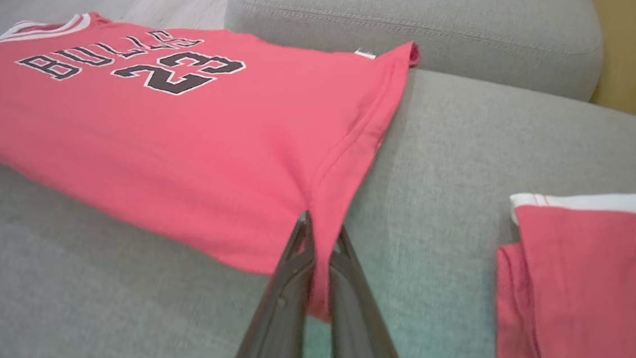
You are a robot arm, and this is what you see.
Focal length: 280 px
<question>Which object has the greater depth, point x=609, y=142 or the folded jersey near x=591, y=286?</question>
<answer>point x=609, y=142</answer>
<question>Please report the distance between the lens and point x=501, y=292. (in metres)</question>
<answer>0.132 m</answer>
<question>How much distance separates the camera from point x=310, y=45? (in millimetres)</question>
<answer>401 mm</answer>
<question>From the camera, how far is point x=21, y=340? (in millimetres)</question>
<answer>131 mm</answer>
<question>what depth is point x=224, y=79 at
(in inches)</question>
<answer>8.4 in</answer>
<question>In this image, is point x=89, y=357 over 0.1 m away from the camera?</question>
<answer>yes</answer>
